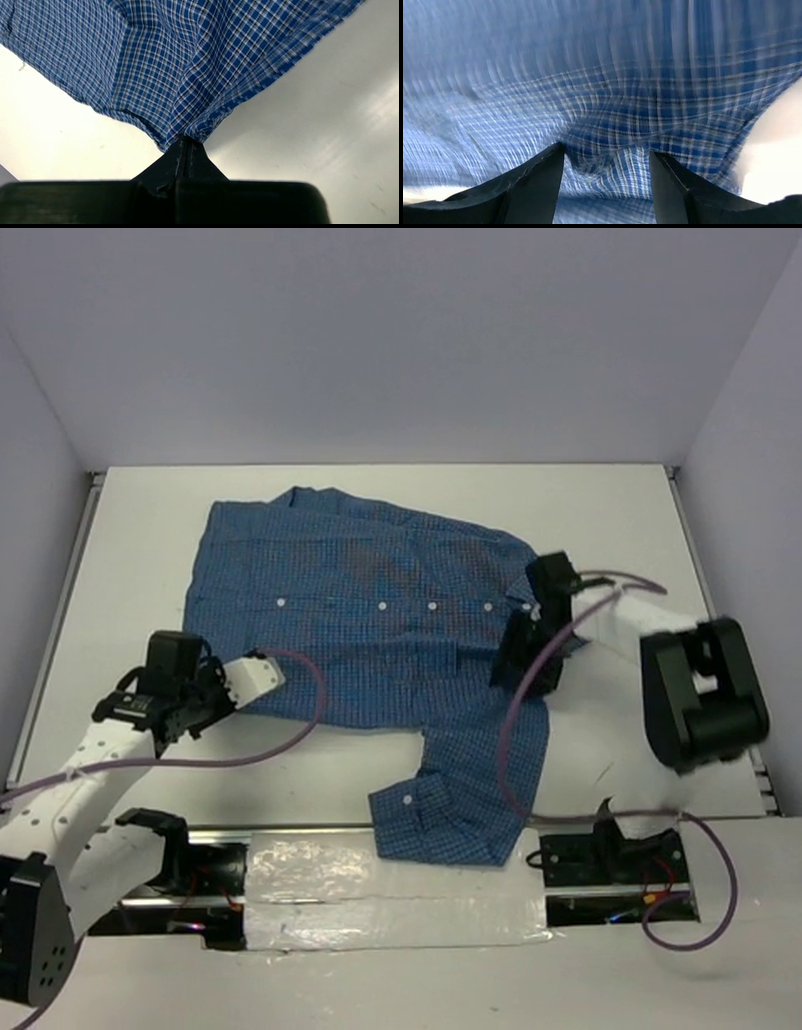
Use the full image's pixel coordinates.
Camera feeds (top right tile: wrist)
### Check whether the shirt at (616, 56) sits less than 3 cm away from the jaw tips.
no

